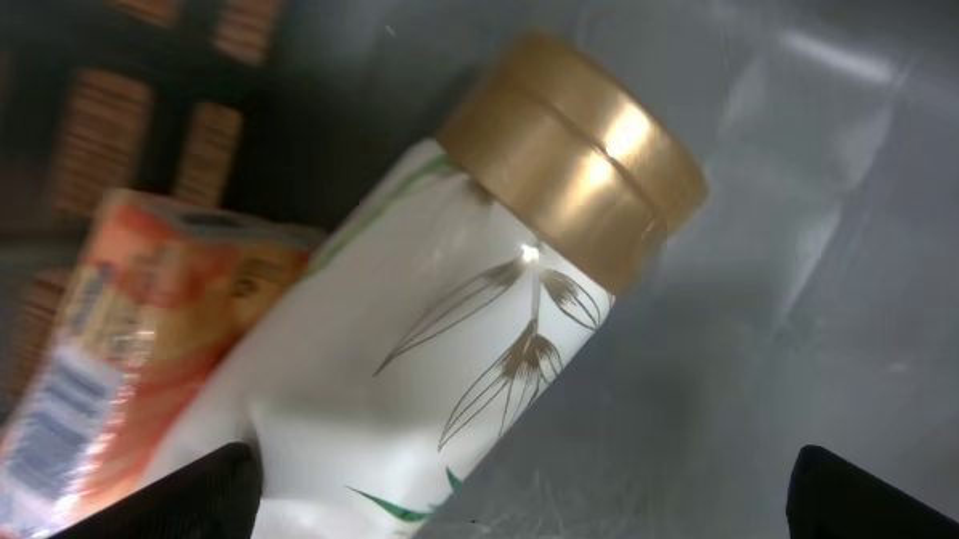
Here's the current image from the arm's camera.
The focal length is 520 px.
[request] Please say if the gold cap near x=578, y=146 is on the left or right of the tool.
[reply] To center on the gold cap near x=578, y=146, the arm must translate right.
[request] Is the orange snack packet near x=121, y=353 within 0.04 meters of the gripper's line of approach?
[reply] No.
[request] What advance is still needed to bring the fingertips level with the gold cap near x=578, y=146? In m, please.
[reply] Looking down the gripper's axis, the fingertips are behind the gold cap near x=578, y=146 by 0.011 meters.
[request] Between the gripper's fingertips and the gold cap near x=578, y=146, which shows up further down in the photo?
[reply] The gripper's fingertips are further down in the photo.
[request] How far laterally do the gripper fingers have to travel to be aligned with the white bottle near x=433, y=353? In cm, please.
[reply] Taken left-right from the claw, the white bottle near x=433, y=353 is located 1.2 centimeters left.
